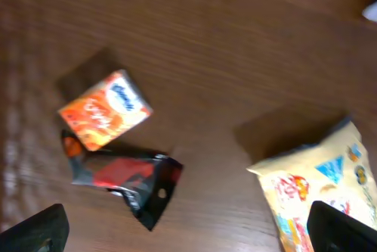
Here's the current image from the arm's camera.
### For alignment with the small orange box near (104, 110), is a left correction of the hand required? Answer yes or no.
Yes

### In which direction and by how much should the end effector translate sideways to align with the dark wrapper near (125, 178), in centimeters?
6.6 cm to the left.

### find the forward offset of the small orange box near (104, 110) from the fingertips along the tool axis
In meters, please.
I'd say 0.152 m.

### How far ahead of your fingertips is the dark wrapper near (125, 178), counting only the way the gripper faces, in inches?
It's 5.3 in.

